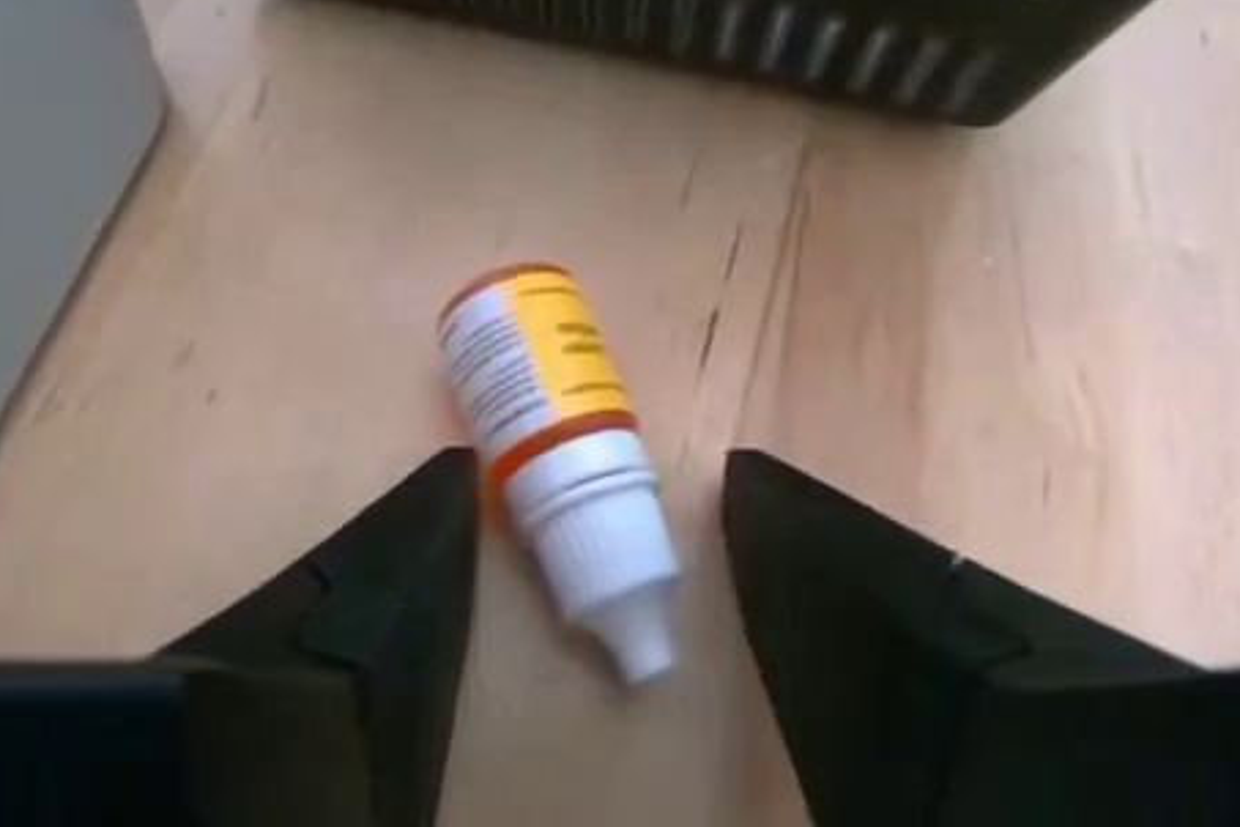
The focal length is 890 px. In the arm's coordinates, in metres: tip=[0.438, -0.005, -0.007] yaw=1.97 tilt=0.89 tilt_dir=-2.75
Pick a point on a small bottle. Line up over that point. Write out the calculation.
Small bottle: at (537, 387)
Spot straight below the gripper: (606, 496)
Error right in the picture ≈ -0.009 m
Error up in the picture ≈ 0.008 m
Picture right, in the arm's axes = (cos(yaw), sin(yaw)) = (cos(1.97), sin(1.97)) = (-0.389, 0.921)
Picture up, in the arm's axes = (-sin(yaw), cos(yaw)) = (-0.921, -0.389)
Move = error right * picture right + error up * picture up = -0.009 * (-0.389, 0.921) + 0.008 * (-0.921, -0.389) = (-0.004, -0.011) m
Target = tip + move = (0.438, -0.005) + (-0.004, -0.011) = (0.434, -0.016) m
Distance to move = sqrt((-0.004)^2 + (-0.011)^2) = 0.012 m
Lined up already (within 0.02 m)? 0.012 < 0.02, so yes
